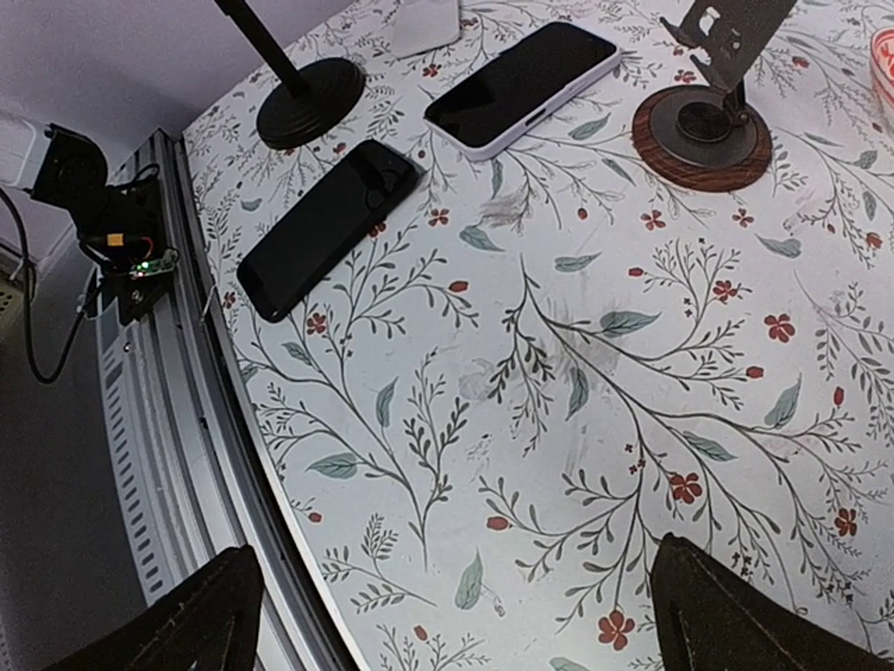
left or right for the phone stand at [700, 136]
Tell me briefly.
My answer: right.

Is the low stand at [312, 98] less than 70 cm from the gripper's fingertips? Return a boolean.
true

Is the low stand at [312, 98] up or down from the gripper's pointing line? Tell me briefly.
You'd move up.

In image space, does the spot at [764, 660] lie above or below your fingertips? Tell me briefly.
In the shot, the spot at [764, 660] is below the fingertips.

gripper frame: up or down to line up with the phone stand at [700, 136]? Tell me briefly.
Move up.

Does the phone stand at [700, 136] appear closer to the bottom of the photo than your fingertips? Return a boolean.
False.

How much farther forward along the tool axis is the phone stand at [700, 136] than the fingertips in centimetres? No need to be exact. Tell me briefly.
Looks like 21 cm.

